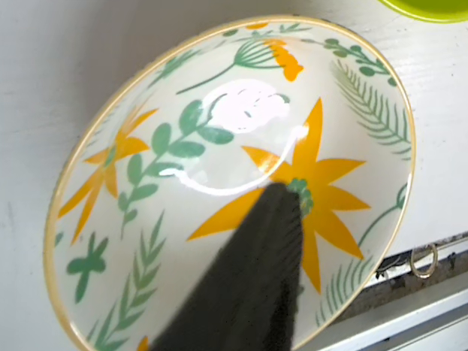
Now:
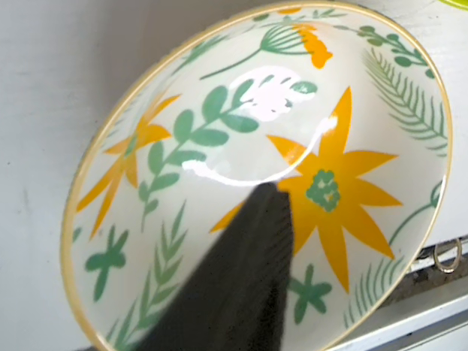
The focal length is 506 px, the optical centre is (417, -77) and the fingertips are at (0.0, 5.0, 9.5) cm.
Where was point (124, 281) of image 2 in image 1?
[104, 285]
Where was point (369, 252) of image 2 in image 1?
[340, 254]
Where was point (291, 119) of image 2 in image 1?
[264, 130]
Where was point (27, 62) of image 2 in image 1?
[11, 82]
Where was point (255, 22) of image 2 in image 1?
[225, 38]
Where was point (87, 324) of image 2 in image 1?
[69, 327]
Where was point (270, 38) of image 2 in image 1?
[243, 53]
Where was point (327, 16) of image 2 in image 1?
[294, 31]
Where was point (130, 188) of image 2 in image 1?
[110, 197]
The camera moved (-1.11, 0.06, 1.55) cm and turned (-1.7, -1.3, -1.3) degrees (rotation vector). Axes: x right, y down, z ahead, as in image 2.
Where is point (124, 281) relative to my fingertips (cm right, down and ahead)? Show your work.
Match in image 1: (104, 285)
Lens distortion: small
Corrected for the turn = (104, 285) rotated by (1.7, 1.3, 1.3) degrees = (118, 251)
Disparity in y = 251 - 281 = -30 px
Pixels from centre = 251 - (-77) = 328 px
Depth = (focal length × move down - pixels from centre × move ahead) / disparity = (506 × 0.06 - 328 × 1.55) / (-30) = (30.36 - 508.4) / (-30) = -478.04 / (-30) = 15.9 cm
Right of the camera ≈ -9.2 cm
Down from the camera ≈ 10.6 cm
From the fingertips = (right, down, depth) - fingertips = (-9.2, 10.6, 15.9) - (0.0, 5.0, 9.5) = (-9.2, 5.6, 6.4) cm
Between the fingers? no
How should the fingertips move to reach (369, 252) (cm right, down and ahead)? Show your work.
Match in image 1: (340, 254)
Lens distortion: small
Corrected for the turn = (340, 254) rotated by (1.7, 1.3, 1.3) degrees = (346, 230)
Disparity in x = 346 - 369 = -23 px
Pixels from centre = 346 - 417 = -71 px
Depth = (focal length × move right - pixels from centre × move ahead) / disparity = (506 × (-1.11) - (-71) × 1.55) / (-23) = (-561.66 - (-110.05)) / (-23) = -451.61 / (-23) = 19.6 cm
Right of the camera ≈ -1.8 cm
Down from the camera ≈ 11.9 cm
From the fingertips = (right, down, depth) - fingertips = (-1.8, 11.9, 19.6) - (0.0, 5.0, 9.5) = (-1.8, 6.9, 10.1) cm
Between the fingers? no
